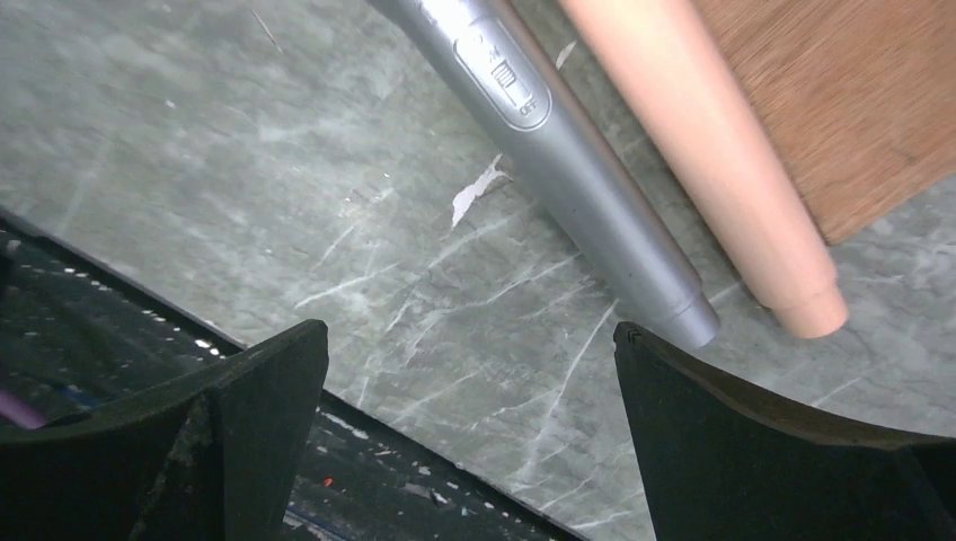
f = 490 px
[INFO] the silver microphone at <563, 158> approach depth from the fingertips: 0.057 metres
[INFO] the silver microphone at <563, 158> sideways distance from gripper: right by 0.032 metres
